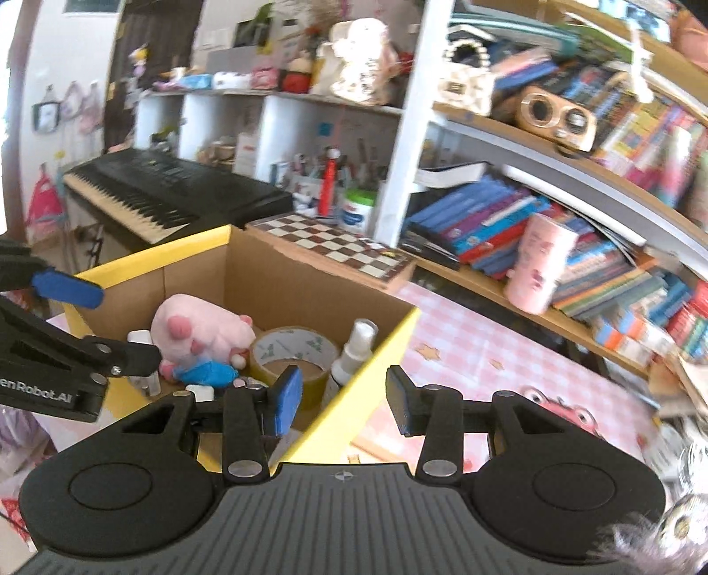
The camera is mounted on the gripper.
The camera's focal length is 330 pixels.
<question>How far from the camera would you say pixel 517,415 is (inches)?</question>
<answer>About 3.0 in.</answer>
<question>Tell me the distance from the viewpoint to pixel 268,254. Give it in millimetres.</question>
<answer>348 mm.</answer>
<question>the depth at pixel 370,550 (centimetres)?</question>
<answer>Approximately 3.7 cm.</answer>
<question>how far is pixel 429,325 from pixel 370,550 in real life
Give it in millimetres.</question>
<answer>Somewhere around 471 mm.</answer>
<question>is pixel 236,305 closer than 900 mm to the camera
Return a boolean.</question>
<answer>true</answer>
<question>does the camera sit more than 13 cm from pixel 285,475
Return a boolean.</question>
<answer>false</answer>
